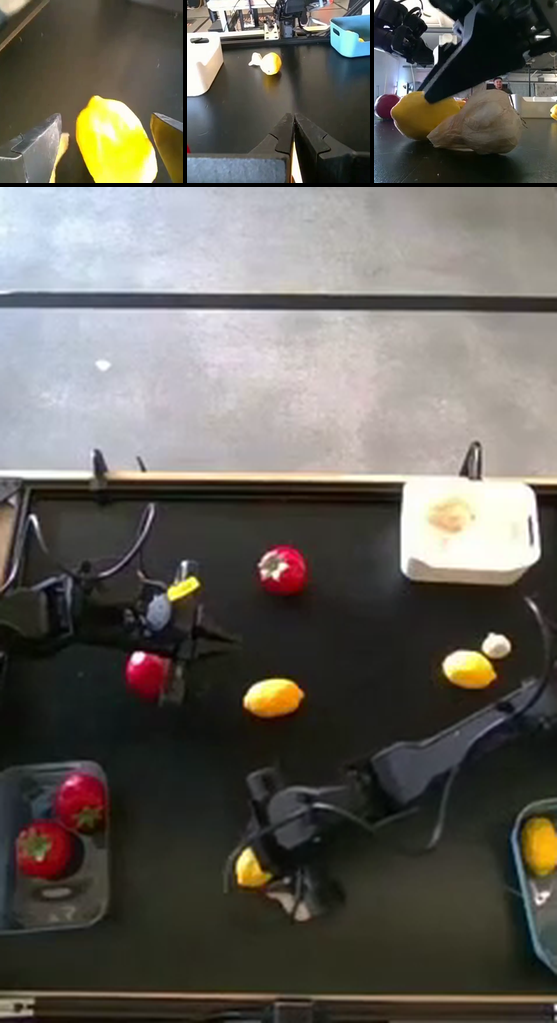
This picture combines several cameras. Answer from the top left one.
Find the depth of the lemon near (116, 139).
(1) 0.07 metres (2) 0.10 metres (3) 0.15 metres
2
